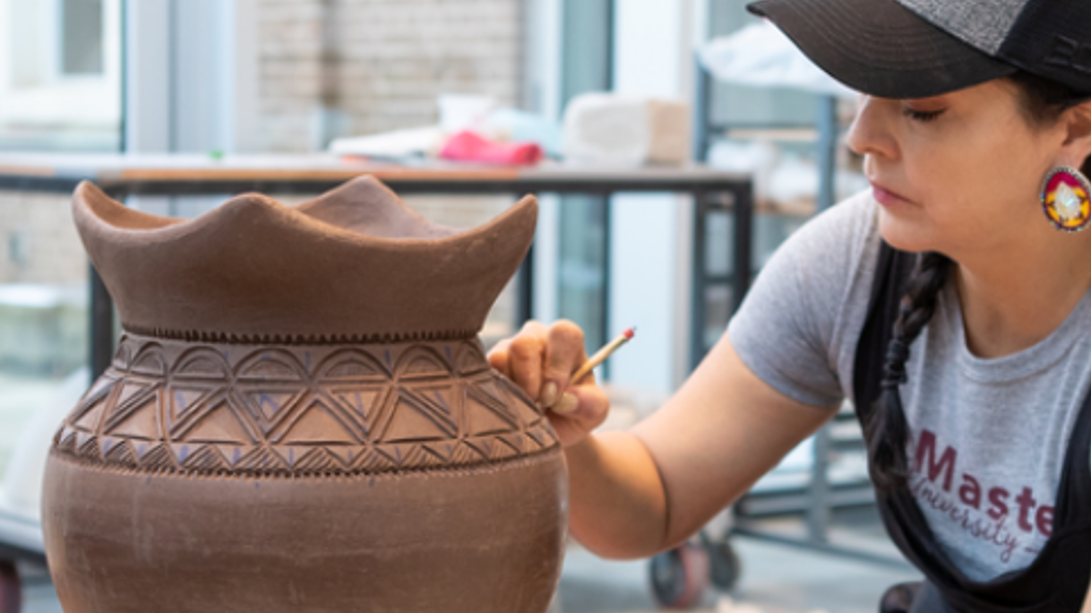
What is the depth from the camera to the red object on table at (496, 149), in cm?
340.0
